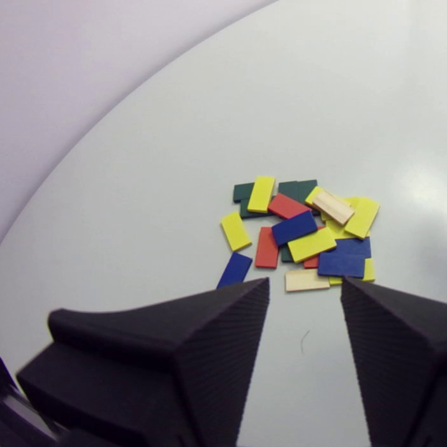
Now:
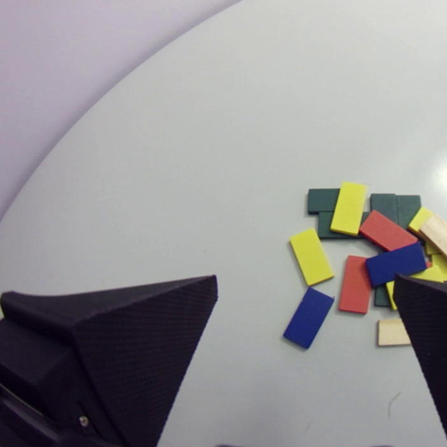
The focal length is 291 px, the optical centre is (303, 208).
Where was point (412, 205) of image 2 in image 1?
[310, 187]
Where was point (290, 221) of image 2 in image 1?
[221, 209]
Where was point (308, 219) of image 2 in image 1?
[235, 206]
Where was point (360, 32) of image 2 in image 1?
[284, 63]
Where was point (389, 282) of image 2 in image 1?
[290, 242]
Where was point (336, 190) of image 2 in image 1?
[252, 183]
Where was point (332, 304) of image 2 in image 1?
[251, 263]
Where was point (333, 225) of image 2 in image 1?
[249, 207]
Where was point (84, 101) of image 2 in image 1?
[71, 138]
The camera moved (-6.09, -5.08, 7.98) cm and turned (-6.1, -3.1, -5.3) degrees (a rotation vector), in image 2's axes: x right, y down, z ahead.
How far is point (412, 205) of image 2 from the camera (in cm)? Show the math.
Same point in image 1: (310, 187)
Lens distortion: too large to triangulate
Depth by eye ≈ 22.3 cm
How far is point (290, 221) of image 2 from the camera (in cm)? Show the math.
Same point in image 1: (221, 209)
Lens distortion: small
With the camera's turn undone = (221, 209) rotated by (6.1, 3.1, 5.3) degrees = (239, 171)
Disparity in x = 239 - 290 = -51 px
Pixels from centre = 239 - 303 = -64 px
Depth = (focal length × move right - pixels from centre × move ahead) / disparity = (291 × (-6.09) - (-64) × 7.98) / (-51) = (-1772.19 - (-510.72)) / (-51) = -1261.47 / (-51) = 24.7 cm
